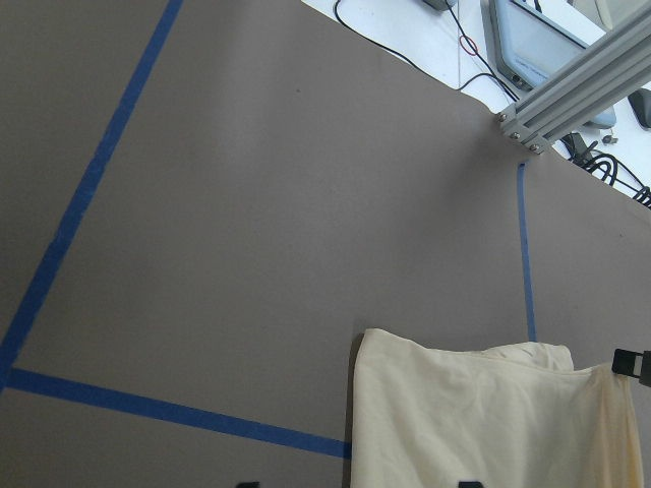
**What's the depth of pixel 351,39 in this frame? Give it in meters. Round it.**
~0.49 meters.

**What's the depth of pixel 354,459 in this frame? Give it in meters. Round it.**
~0.31 meters.

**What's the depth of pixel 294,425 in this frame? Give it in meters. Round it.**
~0.31 meters.

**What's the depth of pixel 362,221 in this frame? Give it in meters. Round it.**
~0.40 meters.

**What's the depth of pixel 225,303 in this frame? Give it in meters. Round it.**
~0.31 meters.

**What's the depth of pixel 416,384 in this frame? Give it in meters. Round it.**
~0.36 meters.

